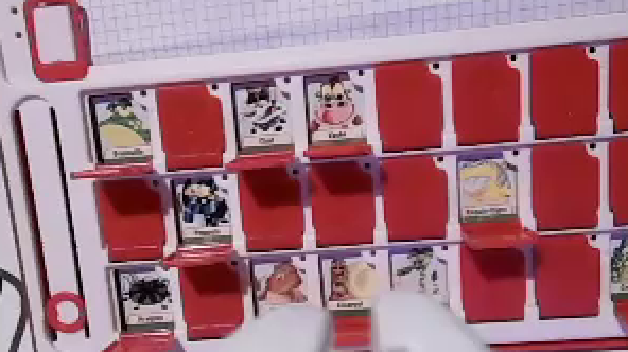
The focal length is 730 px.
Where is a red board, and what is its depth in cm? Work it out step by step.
Location: (406, 85)
Edge pixels: (409, 62), (409, 149)
Span in pixels = 149 − 62 = 87 px
Real span ≈ 3.6 cm
Distance = focal length × real span ÷ span in pixels = 730 × 3.6 ÷ 87 = 30.2 cm
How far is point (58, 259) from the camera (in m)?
0.33
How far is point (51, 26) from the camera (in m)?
0.31
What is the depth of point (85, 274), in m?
0.33
